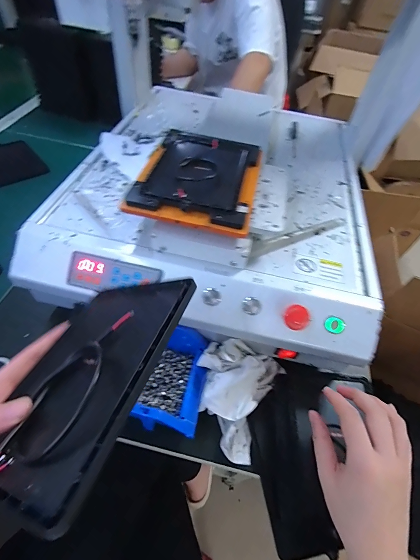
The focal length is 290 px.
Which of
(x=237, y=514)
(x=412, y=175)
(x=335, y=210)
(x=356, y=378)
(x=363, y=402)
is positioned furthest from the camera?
(x=412, y=175)

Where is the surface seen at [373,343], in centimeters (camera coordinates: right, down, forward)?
(19.1, 7.4, 34.1)

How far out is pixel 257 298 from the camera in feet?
1.154

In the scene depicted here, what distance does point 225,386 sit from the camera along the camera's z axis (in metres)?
0.366

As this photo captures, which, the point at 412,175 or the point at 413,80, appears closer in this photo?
the point at 413,80

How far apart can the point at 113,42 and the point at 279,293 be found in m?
0.563

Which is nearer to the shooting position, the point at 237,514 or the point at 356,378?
the point at 356,378

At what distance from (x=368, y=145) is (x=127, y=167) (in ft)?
1.579

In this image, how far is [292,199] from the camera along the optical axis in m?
0.465

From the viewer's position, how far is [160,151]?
1.357 ft

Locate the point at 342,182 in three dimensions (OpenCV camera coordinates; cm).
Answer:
(23.4, -17.2, 51.3)

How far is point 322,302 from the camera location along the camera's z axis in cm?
34.5

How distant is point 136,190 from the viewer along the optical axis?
1.146ft

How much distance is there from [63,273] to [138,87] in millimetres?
500

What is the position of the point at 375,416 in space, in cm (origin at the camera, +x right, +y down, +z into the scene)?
(15.8, 13.0, 27.8)

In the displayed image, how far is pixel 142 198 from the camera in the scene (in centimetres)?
33.9

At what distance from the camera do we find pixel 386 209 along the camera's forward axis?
1097 millimetres

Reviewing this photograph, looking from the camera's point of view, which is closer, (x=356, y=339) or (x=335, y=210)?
(x=356, y=339)

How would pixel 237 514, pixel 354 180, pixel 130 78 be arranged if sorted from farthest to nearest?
pixel 237 514, pixel 130 78, pixel 354 180

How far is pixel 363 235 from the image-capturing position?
0.430m

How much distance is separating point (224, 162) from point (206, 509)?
3.555ft

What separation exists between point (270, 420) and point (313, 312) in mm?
160

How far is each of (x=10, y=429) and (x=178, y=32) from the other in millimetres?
1929
